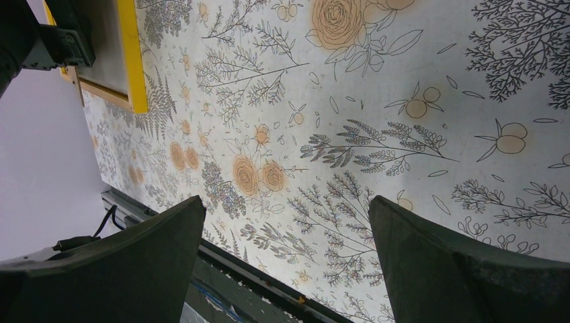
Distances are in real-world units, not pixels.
* **range the spot at (35, 72) to the spot at (550, 66):** 89 cm
* **the spot at (35, 72) range from camera:** 65 cm
* **the spot at (550, 66) depth value:** 12 cm
* **the spot at (317, 259) depth from viewpoint:** 25 cm
